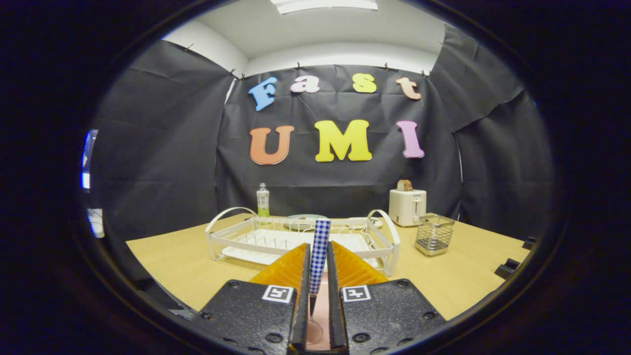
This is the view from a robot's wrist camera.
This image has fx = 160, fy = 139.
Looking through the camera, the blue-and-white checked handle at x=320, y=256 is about 0.13m away.
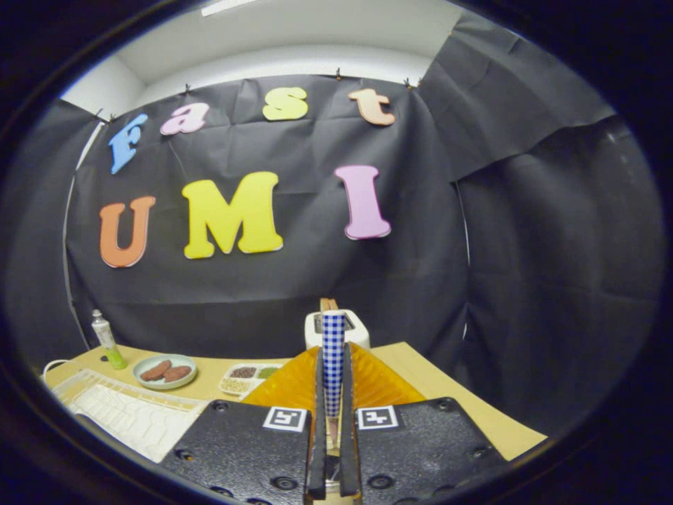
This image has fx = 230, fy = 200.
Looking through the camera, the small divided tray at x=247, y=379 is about 0.45m away.
